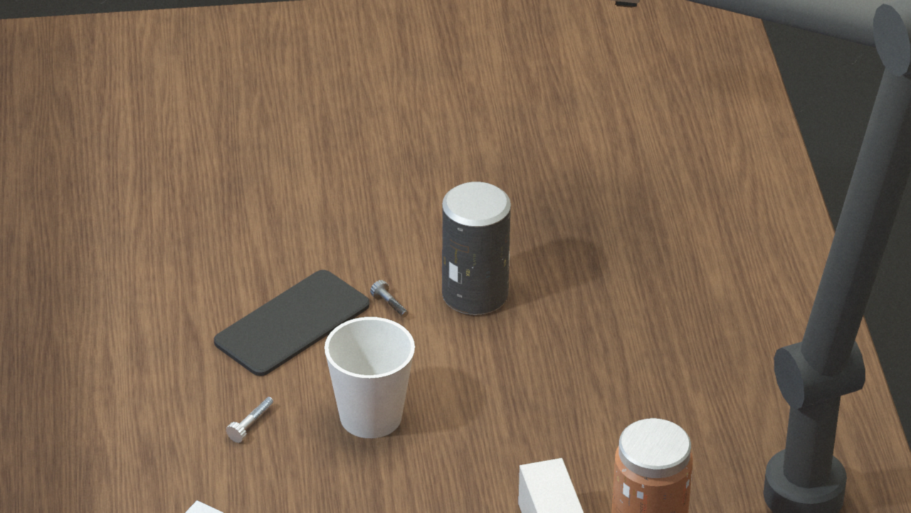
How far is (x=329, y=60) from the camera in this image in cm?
306.3

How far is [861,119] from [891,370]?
56.0 centimetres

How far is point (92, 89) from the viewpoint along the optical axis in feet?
9.912

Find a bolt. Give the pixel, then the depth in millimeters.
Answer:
(382, 292), 2752 millimeters

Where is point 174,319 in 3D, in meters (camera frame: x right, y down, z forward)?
(-0.276, 0.062, 2.739)

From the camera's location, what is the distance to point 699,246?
282.9 cm

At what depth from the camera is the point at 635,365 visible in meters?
2.694

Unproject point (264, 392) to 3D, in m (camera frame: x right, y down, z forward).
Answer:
(-0.183, 0.130, 2.660)

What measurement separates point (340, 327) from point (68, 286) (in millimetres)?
331

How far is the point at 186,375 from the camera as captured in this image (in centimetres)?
267.8

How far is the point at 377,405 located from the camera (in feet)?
8.458

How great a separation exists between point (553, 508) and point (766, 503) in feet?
0.688

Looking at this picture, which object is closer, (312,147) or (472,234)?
(472,234)

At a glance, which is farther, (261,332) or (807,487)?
(261,332)

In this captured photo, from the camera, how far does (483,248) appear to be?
2.686m

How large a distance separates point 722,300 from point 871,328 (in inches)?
45.55

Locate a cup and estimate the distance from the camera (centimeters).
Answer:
(370, 374), 264.1 centimeters

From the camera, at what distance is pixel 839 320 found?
7.750 feet
